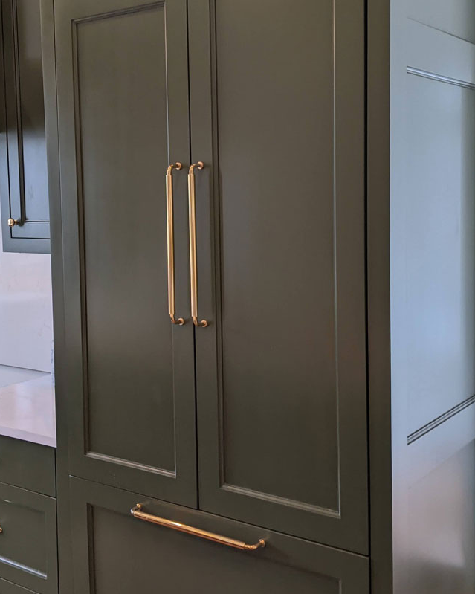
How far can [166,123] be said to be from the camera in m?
1.77

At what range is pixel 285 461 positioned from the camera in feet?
5.52

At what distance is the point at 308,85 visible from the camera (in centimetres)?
155

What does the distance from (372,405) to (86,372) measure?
0.78 meters

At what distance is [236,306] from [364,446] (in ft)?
1.28

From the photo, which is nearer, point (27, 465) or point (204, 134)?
point (204, 134)

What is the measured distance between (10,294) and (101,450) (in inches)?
48.7

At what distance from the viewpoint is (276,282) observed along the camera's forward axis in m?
1.65

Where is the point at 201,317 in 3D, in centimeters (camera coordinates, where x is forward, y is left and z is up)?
(176, 8, -5)

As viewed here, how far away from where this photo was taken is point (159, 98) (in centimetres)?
178

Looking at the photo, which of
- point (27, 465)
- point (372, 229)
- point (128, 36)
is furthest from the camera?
point (27, 465)

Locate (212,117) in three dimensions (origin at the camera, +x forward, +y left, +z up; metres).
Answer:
(1.69, 0.05, 0.38)

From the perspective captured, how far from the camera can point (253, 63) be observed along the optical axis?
5.32ft

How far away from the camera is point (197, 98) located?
1708 mm

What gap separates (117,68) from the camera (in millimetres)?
1840

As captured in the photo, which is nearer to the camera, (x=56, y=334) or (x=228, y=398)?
(x=228, y=398)

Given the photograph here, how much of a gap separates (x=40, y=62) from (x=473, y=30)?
50.4 inches

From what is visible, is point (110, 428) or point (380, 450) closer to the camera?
point (380, 450)

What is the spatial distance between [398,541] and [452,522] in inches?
13.1

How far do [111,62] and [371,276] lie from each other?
2.69 ft

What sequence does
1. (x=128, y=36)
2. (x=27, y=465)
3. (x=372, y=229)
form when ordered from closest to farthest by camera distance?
(x=372, y=229)
(x=128, y=36)
(x=27, y=465)

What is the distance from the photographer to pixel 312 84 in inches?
60.9

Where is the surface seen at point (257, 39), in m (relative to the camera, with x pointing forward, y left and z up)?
(1.61, -0.04, 0.52)
